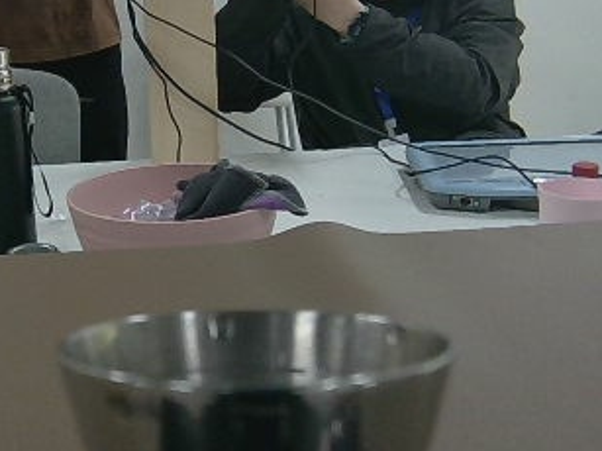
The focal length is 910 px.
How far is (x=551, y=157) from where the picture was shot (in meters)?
1.21

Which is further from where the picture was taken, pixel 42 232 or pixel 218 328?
pixel 42 232

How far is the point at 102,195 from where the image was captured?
872mm

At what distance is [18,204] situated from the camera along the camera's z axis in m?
0.84

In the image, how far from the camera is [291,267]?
62.4cm

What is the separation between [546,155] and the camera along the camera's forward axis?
3.993 ft

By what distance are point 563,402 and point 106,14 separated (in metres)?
1.29

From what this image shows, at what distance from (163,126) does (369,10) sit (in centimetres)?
35.9

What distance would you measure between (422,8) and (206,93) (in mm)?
558

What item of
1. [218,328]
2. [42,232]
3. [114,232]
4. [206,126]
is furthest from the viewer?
[206,126]

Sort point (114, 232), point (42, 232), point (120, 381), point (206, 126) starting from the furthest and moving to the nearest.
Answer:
point (206, 126) → point (42, 232) → point (114, 232) → point (120, 381)

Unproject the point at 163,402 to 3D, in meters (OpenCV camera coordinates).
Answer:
(-0.028, 0.037, 0.189)

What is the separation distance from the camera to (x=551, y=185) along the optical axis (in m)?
0.92

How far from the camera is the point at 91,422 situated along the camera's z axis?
211 millimetres

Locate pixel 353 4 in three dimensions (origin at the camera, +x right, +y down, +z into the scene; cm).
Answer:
(7.6, -32.1, 133.6)

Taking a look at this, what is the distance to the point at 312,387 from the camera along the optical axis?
0.19m

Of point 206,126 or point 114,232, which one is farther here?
point 206,126

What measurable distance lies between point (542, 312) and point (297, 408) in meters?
0.40

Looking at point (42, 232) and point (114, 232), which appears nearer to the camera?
point (114, 232)

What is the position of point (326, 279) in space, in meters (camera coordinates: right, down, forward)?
(0.016, 0.035, 0.603)

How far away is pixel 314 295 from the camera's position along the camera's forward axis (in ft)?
1.90

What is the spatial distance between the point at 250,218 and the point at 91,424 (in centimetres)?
55.5

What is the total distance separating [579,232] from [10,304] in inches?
16.05
